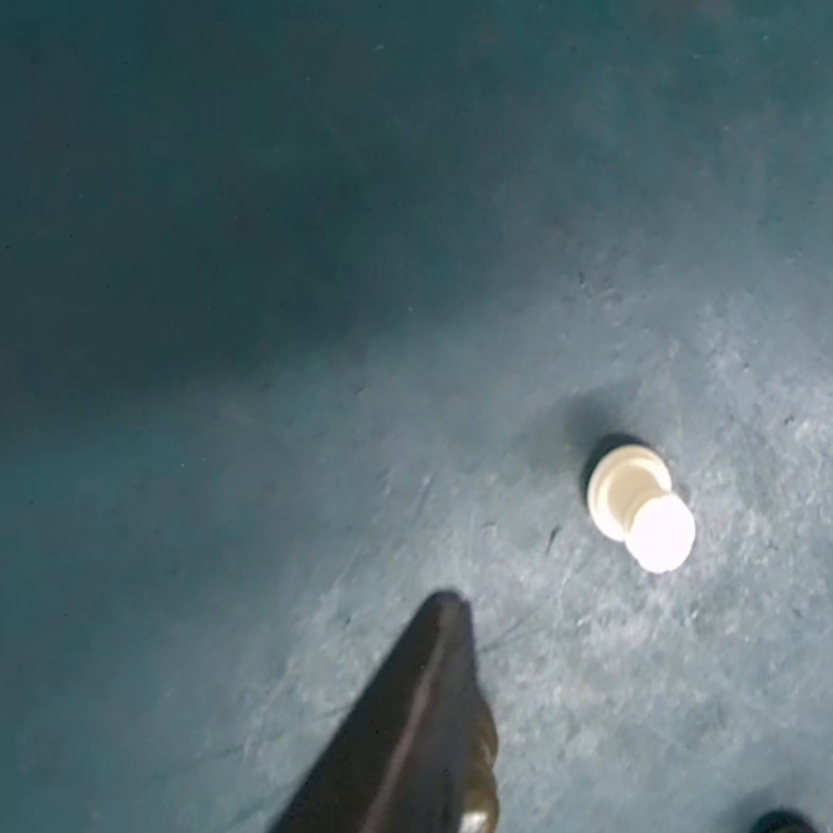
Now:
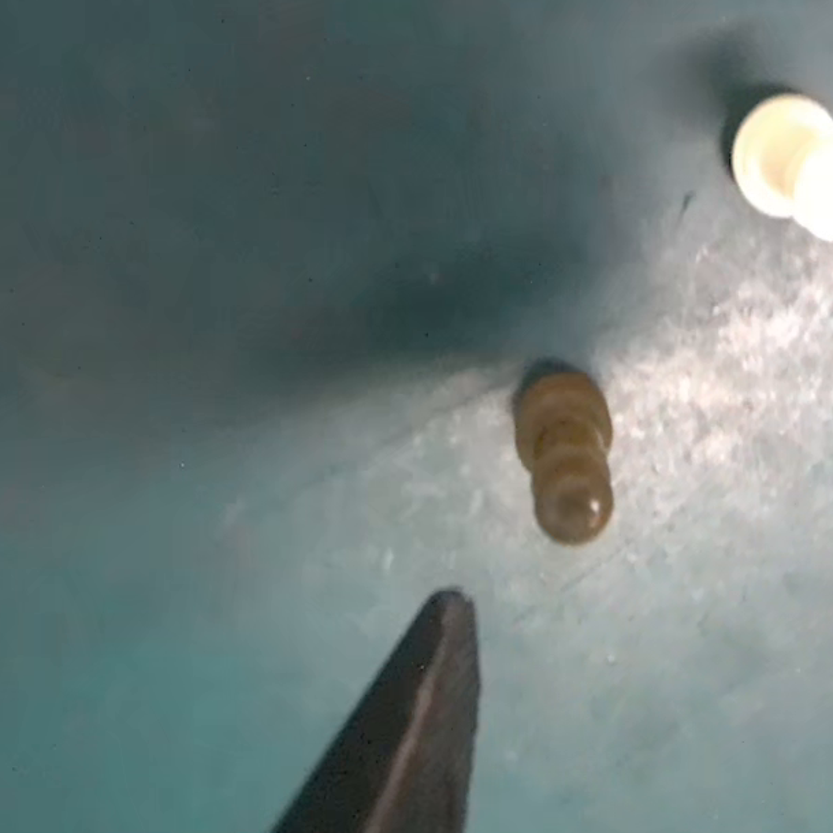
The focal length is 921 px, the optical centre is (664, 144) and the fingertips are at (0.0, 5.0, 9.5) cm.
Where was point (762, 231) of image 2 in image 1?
[614, 552]
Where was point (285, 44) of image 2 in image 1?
[231, 442]
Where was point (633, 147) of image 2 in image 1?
[510, 496]
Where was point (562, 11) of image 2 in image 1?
[452, 393]
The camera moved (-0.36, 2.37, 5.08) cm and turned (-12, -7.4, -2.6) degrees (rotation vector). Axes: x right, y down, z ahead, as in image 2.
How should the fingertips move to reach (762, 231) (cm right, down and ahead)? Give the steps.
In image 1: (614, 552)
Lens distortion: small, but non-square pixels can throw off triangulation
Depth by eye ~ 14.7 cm
Right of the camera = (x - centre x) * depth / focal length = (762 - 664) * 14.7 / 921 = 1.6 cm
Down from the camera = (y - centre y) * depth / focal length = (231 - 144) * 14.7 / 921 = 1.4 cm
From the fingertips = (right, down, depth) - fingertips = (1.6, 1.4, 14.7) - (0.0, 5.0, 9.5) = (1.6, -3.6, 5.2) cm
Between the fingers? no
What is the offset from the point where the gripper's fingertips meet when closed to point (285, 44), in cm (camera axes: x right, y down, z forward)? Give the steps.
In image 1: (231, 442)
Lens distortion: small, but non-square pixels can throw off triangulation
Depth by eye ~ 13.0 cm
Right of the camera = (x - centre x) * depth / focal length = (285 - 664) * 13.0 / 921 = -5.3 cm
Down from the camera = (y - centre y) * depth / focal length = (44 - 144) * 13.0 / 921 = -1.4 cm
From the fingertips = (right, down, depth) - fingertips = (-5.3, -1.4, 13.0) - (0.0, 5.0, 9.5) = (-5.3, -6.4, 3.5) cm
Between the fingers? no
